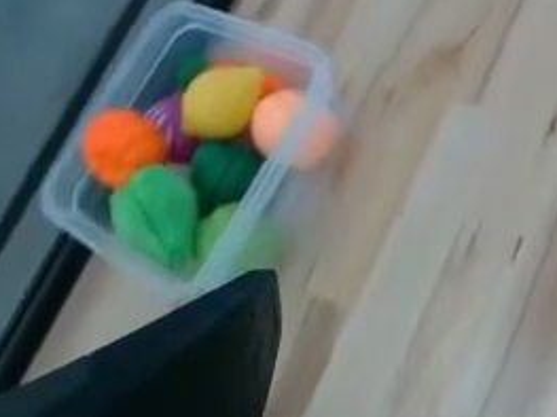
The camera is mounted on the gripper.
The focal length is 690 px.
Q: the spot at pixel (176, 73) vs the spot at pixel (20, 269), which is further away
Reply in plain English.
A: The spot at pixel (20, 269), it's more distant.
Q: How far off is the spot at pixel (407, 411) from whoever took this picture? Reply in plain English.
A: Looks like 14.8 inches.
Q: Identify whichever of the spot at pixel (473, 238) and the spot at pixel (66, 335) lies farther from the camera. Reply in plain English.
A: It's the spot at pixel (66, 335).
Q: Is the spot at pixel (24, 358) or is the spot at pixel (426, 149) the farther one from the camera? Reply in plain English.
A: The spot at pixel (24, 358) is the farther one.
